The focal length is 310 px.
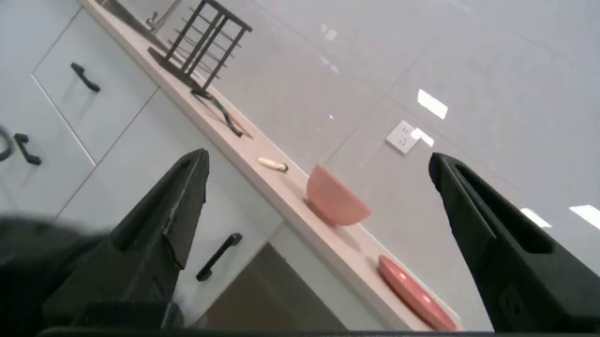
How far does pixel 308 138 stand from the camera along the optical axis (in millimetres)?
1120

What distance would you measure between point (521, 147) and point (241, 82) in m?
1.004

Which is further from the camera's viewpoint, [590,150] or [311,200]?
[590,150]

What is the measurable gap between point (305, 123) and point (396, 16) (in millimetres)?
501

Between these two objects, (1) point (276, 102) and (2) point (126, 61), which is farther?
(1) point (276, 102)

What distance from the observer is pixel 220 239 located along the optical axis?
50.9 cm

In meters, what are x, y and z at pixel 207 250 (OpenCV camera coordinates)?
(-0.152, 0.141, 0.514)

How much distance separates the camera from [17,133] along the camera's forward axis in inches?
28.80

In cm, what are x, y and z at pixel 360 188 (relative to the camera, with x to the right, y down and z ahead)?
(20.8, 7.4, 102.6)

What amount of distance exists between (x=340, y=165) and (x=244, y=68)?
1.915 feet

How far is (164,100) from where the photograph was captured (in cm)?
60.3

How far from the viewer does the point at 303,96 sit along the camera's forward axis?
1.158m

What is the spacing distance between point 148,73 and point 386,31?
0.836m

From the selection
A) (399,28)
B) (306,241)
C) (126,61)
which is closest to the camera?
(306,241)

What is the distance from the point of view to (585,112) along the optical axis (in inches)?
33.66

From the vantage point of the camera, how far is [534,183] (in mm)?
860

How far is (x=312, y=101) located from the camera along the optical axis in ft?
3.746

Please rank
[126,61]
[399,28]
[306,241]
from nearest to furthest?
[306,241], [126,61], [399,28]

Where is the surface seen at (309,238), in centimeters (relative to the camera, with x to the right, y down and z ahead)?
(1.7, 10.6, 45.4)

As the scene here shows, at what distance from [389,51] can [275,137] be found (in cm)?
51.3

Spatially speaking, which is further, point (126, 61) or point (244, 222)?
point (126, 61)

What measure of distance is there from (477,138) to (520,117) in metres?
0.130

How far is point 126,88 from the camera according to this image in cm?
64.9
